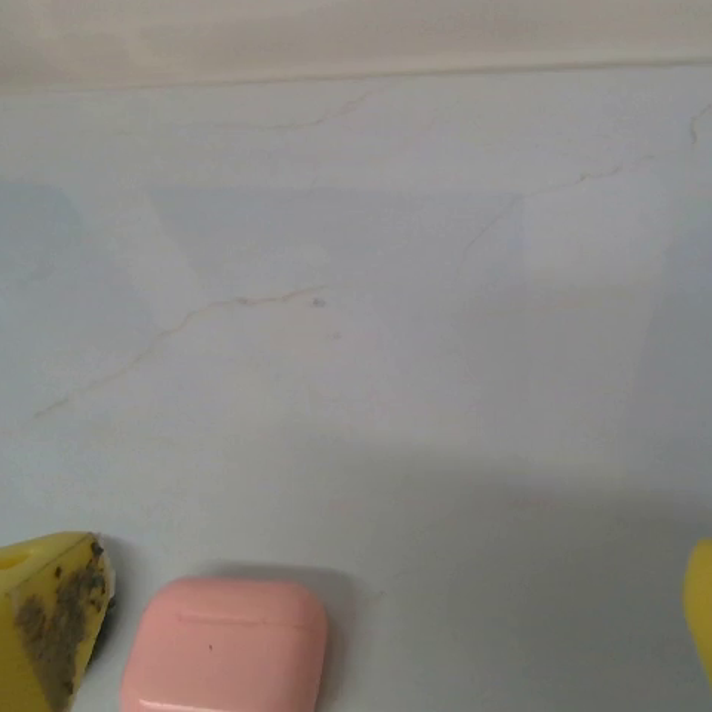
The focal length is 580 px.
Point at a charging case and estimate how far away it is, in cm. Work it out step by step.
Pixel: (223, 645)
Edge pixels: (134, 644), (327, 644)
Size in the image = 327 - 134 = 193 px
Real size ≈ 5.8 cm
Depth = focal length × real size / size in the image = 580 × 5.8 / 193 = 17.4 cm
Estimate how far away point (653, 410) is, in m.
0.210
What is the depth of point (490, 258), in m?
0.276
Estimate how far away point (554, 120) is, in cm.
34.3
